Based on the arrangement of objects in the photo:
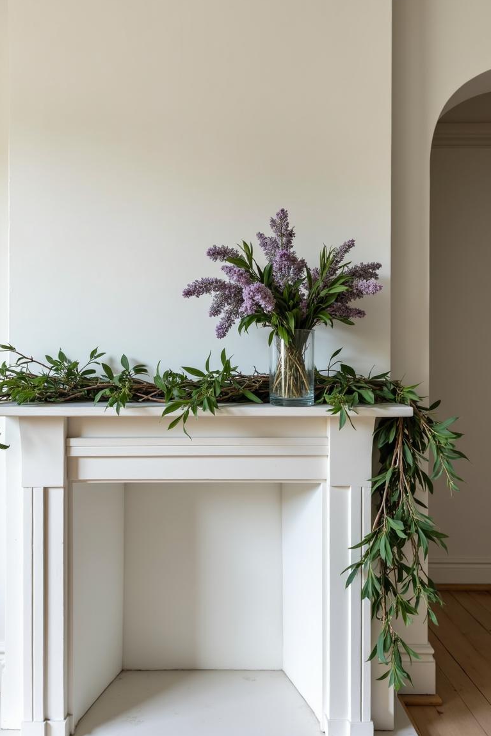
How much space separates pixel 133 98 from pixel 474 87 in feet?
4.10

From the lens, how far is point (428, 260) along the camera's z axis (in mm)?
2132

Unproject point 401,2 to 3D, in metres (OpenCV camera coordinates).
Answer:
(0.54, -1.27, 2.15)

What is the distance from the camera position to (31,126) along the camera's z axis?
202 cm

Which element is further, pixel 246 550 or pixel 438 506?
pixel 438 506

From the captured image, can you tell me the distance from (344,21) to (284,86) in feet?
0.95

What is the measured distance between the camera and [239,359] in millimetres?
2056

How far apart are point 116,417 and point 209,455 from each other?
0.29 metres

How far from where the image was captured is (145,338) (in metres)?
2.05

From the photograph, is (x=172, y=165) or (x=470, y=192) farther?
(x=470, y=192)

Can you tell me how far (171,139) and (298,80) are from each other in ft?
1.52

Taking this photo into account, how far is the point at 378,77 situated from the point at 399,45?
0.71 feet

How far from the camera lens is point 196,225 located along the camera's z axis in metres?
2.06

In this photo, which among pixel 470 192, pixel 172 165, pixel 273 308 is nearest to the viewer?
pixel 273 308

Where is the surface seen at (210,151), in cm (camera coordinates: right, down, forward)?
(-11, -72, 205)

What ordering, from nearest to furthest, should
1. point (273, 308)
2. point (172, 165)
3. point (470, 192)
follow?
point (273, 308) → point (172, 165) → point (470, 192)

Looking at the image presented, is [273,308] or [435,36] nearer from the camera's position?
[273,308]

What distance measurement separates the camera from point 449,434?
180 centimetres

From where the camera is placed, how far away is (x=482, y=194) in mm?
3214

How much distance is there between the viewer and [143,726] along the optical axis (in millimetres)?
1898

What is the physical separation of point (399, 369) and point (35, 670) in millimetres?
1474

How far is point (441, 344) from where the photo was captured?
3.23 meters

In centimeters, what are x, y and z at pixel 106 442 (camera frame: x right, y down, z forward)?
(-41, 22, 182)
